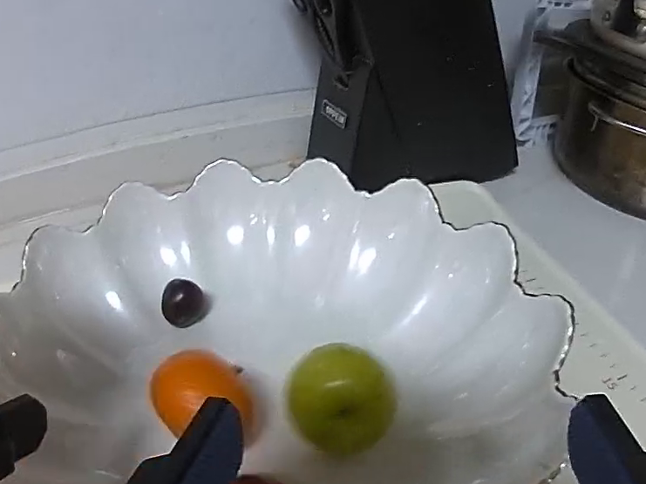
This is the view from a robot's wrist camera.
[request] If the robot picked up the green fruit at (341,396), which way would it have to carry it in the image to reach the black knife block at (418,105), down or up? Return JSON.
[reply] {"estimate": "up"}
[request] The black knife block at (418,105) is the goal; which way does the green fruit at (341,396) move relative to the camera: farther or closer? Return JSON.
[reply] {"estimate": "farther"}
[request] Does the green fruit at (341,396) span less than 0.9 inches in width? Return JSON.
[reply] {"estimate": false}
